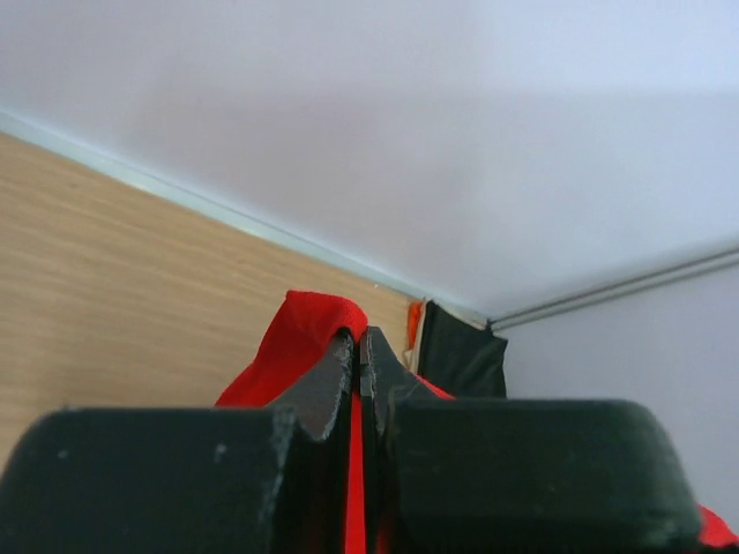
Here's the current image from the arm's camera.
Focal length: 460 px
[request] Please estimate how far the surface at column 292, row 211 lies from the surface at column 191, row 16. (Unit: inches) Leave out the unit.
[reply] 12.3
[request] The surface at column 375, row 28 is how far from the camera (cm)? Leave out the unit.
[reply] 41.9
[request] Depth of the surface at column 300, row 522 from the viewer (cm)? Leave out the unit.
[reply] 4.3
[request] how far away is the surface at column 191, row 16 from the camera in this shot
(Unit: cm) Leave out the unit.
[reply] 41.5
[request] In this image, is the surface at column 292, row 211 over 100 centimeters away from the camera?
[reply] No.
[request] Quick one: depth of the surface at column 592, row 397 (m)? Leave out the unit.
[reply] 0.848
